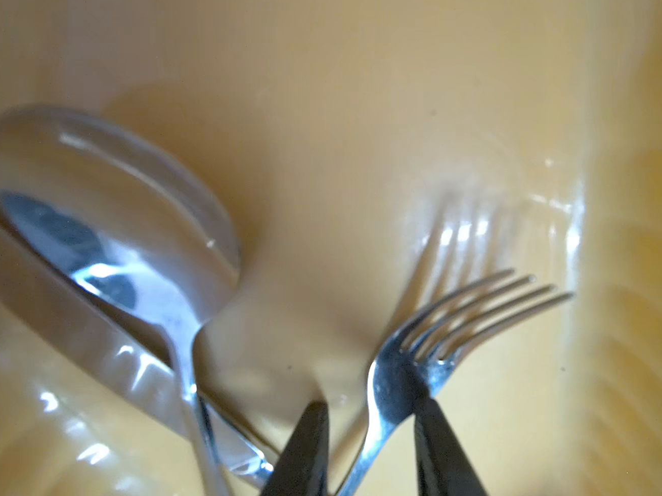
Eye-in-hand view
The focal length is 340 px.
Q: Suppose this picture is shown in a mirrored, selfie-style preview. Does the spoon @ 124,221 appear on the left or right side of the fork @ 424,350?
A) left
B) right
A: B
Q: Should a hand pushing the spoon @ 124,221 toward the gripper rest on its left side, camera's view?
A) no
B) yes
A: B
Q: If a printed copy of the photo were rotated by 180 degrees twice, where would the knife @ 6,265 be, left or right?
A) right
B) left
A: B
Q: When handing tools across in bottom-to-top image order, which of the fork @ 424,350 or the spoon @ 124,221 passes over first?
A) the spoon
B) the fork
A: B
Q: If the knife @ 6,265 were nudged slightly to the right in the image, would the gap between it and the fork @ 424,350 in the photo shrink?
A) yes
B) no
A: A
